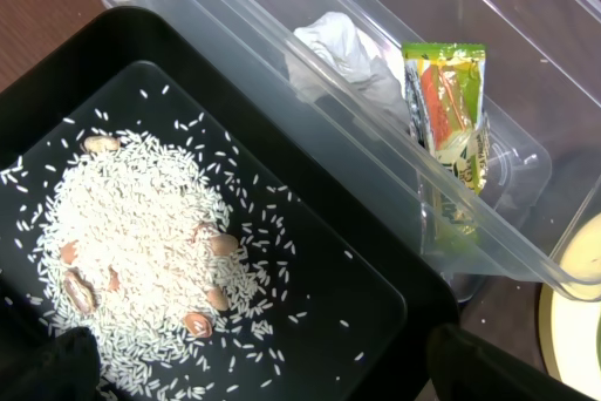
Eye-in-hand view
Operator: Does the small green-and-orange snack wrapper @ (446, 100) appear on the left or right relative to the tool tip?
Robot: That's right.
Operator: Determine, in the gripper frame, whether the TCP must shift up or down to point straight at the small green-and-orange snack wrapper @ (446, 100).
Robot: It's up.
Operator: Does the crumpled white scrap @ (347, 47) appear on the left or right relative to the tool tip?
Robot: That's right.
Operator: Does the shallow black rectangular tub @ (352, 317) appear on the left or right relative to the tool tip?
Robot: That's right.
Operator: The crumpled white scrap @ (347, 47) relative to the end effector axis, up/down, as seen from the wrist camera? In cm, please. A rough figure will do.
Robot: Roughly 6 centimetres up.
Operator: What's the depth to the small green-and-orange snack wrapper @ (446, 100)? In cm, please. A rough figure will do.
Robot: It's 25 centimetres away.
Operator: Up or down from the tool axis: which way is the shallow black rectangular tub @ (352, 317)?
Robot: Go down.
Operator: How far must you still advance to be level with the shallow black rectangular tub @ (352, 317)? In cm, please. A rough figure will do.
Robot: About 12 centimetres, forward only.
